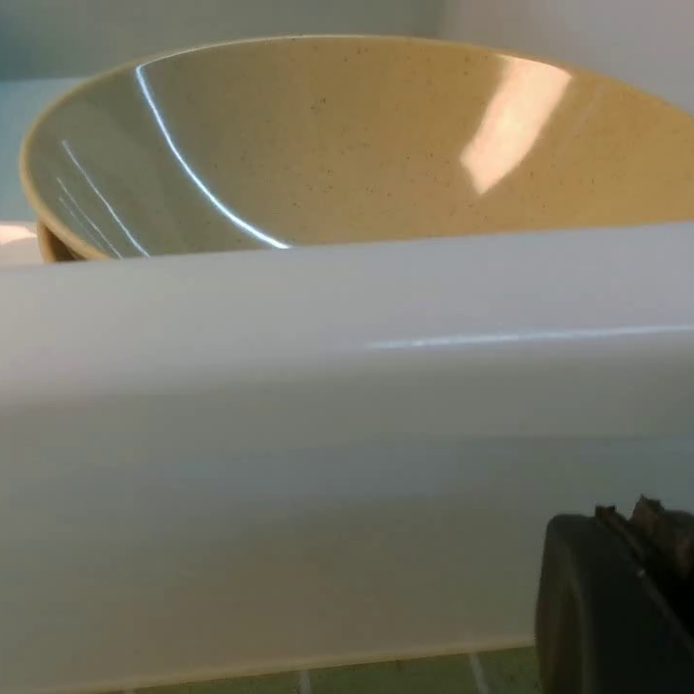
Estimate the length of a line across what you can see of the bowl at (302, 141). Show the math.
True span ≈ 21.6 cm
Edges: (21, 160), (690, 116)
Apparent span = √((690 - 21)² + (160 - 116)²) = 670 px
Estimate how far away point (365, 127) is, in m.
0.359
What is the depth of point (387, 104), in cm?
36.0
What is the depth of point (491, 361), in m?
0.141
